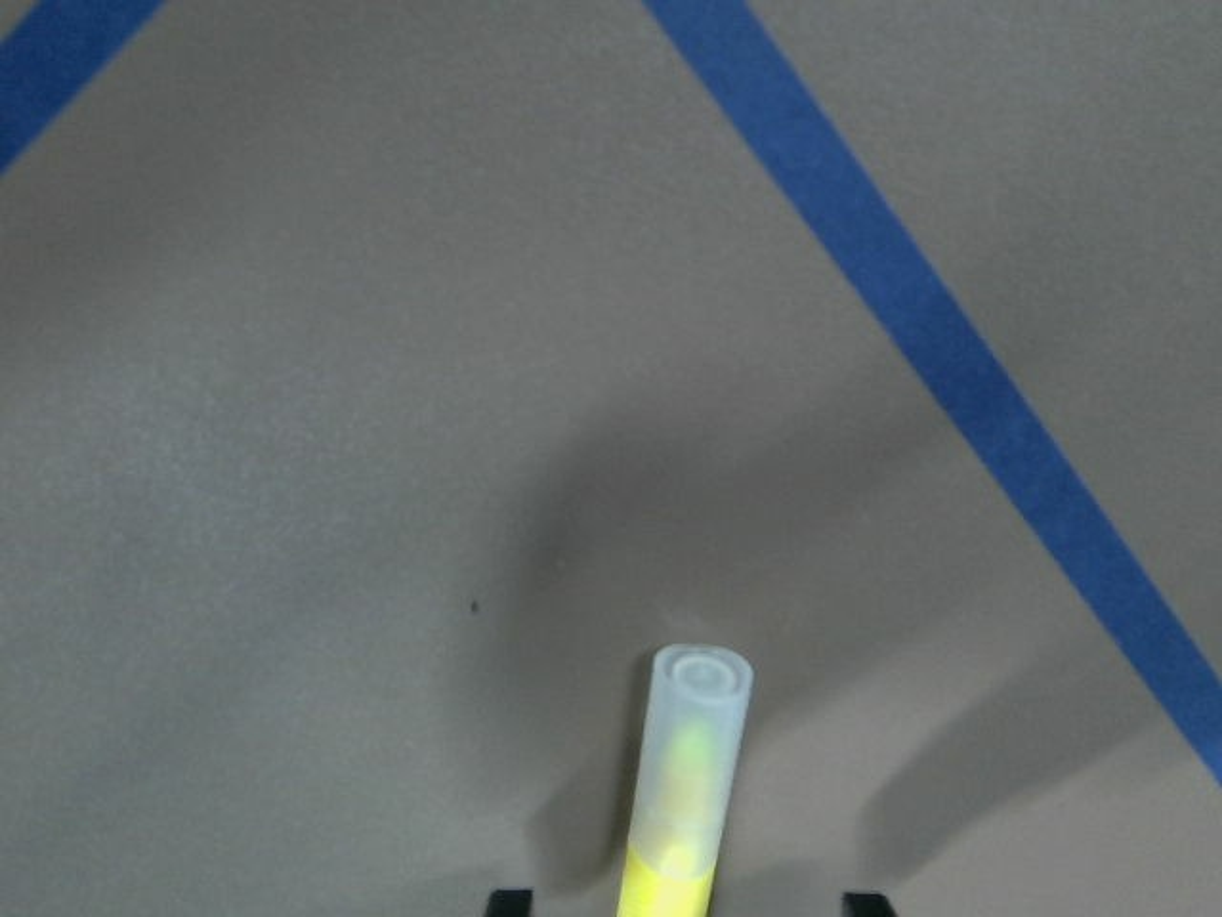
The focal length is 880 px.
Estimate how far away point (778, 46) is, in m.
0.114
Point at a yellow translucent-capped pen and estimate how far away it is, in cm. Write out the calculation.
Location: (680, 812)
Edge pixels: (637, 777), (732, 790)
Size in the image = √((732 − 637)² + (790 − 777)²) = 96 px
Physical size ≈ 1.6 cm
Distance = focal length × physical size / size in the image = 880 × 1.6 / 96 = 14.7 cm
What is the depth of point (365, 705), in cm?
14.9
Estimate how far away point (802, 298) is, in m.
0.126
